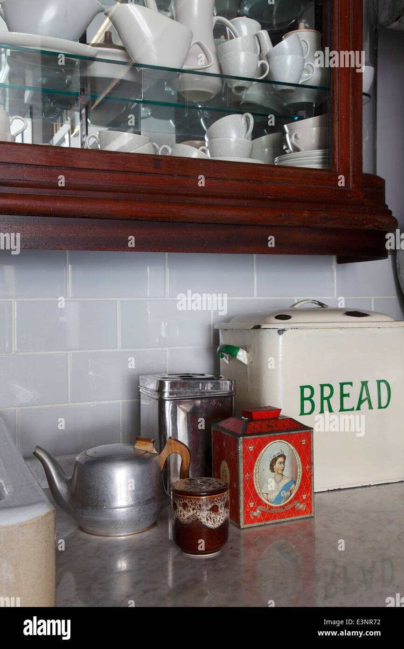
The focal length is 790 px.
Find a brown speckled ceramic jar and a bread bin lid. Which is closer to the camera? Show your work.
Brown speckled ceramic jar: at (200, 514), depth ≈ 86.2 cm
Bread bin lid: at (309, 318), depth ≈ 105.8 cm
Comparison: 86.2 < 105.8
Closer to the camera: brown speckled ceramic jar
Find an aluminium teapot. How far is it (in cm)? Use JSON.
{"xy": [114, 485], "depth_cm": 90.0}
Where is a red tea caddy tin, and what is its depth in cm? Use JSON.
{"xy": [265, 466], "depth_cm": 95.2}
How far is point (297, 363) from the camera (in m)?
1.04
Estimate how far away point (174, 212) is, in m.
0.98
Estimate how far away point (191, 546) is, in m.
0.87
